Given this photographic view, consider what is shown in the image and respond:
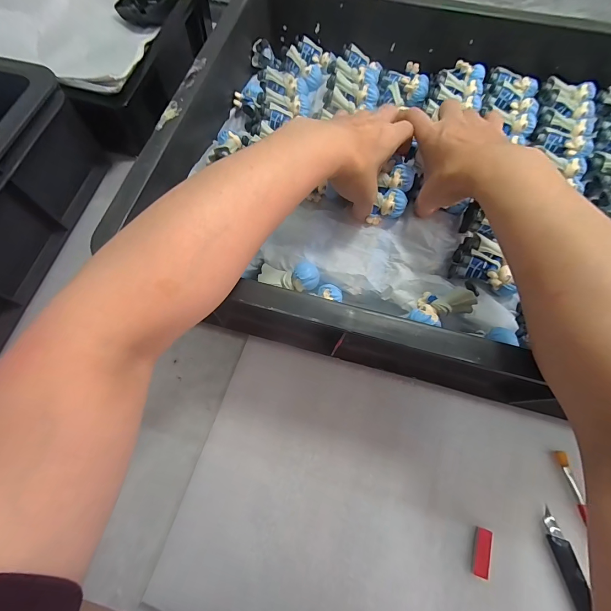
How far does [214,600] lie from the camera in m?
0.256

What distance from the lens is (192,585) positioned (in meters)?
0.257

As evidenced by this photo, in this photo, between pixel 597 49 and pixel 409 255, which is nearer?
pixel 409 255

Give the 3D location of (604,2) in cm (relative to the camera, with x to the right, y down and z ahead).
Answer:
(52.6, -53.7, 58.8)

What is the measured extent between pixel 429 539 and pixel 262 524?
153 millimetres

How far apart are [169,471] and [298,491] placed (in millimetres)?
124

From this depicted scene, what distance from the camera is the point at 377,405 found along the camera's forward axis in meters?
0.324

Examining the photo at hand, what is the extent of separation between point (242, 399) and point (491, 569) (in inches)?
10.47

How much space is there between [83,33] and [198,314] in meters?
0.552

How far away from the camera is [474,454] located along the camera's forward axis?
0.307 meters

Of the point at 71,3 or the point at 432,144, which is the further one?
the point at 71,3

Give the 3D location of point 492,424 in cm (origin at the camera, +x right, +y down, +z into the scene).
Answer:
(18.3, 11.7, 31.3)

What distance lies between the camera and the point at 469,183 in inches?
9.85

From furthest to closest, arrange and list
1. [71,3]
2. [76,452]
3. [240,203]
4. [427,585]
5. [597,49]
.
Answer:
[71,3] > [597,49] > [427,585] > [240,203] > [76,452]

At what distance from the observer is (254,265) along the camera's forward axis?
0.313 m

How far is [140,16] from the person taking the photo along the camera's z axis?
1.437 ft

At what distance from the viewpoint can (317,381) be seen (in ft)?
1.069

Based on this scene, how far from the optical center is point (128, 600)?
254mm

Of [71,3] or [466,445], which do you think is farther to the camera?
[71,3]

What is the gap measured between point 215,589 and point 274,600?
51mm

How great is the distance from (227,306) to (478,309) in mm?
246

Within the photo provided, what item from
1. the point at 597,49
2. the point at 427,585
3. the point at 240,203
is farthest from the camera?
the point at 597,49

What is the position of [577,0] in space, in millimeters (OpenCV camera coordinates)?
(483, -545, 592)
